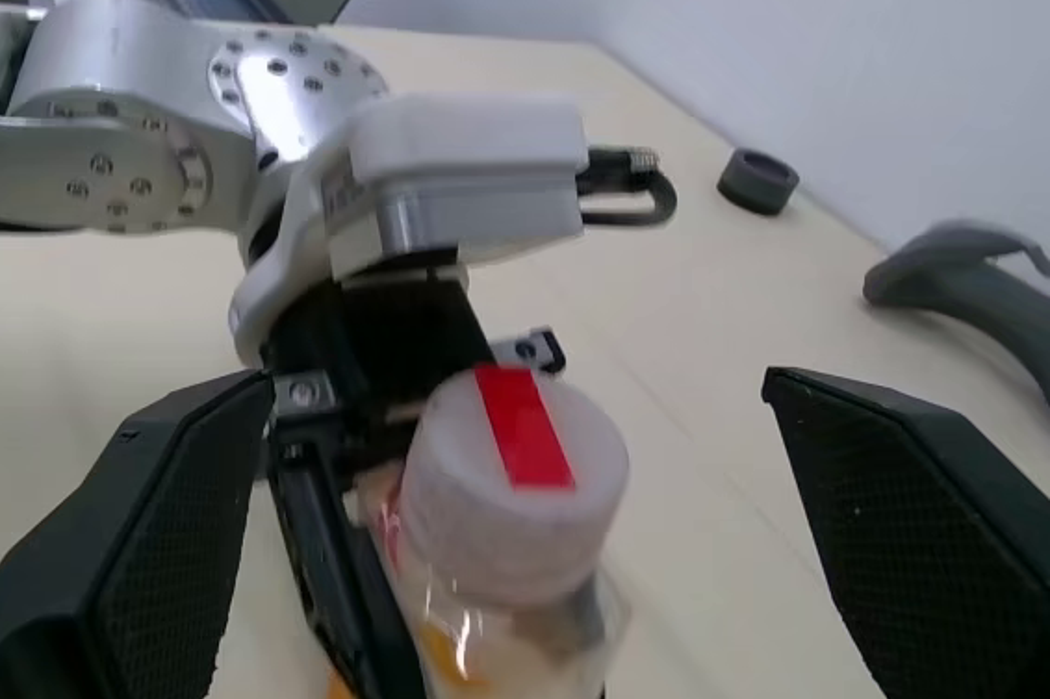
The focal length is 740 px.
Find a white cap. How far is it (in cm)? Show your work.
Position in the image: (512, 470)
Opposite edges: (473, 594), (549, 378)
Size in the image = √((549 - 473)² + (594 - 378)²) = 229 px
Real size ≈ 4.1 cm
Depth = focal length × real size / size in the image = 740 × 4.1 / 229 = 13.2 cm
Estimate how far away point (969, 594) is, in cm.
6.5
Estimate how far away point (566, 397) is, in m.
0.139
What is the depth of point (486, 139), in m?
0.125
